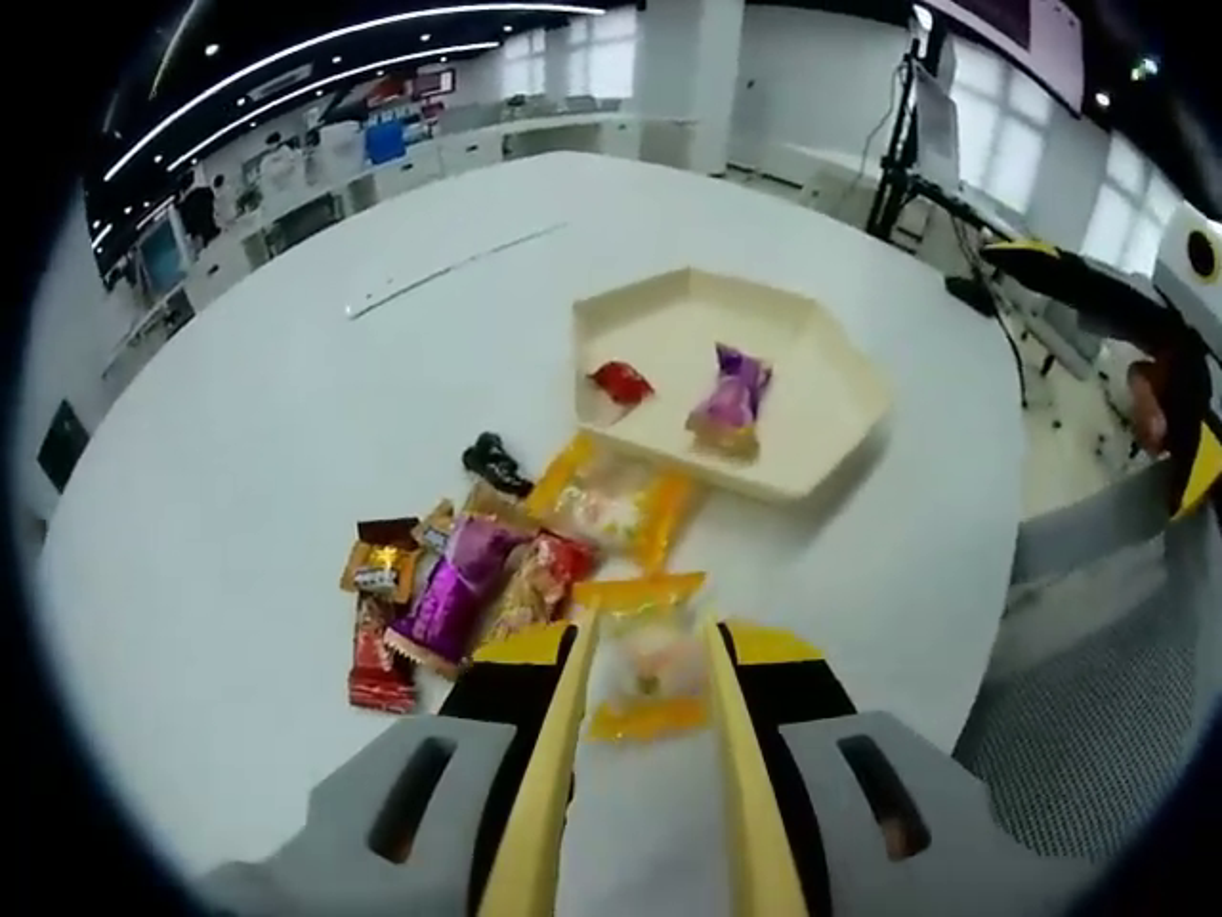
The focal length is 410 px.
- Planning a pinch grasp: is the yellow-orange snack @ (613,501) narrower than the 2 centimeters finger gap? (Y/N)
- N
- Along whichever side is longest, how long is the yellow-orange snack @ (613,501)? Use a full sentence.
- The maximum extent of the yellow-orange snack @ (613,501) is roughly 6.9 centimeters.
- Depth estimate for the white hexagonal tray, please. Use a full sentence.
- Judging by eye, the white hexagonal tray is 30.2 centimeters from the camera.
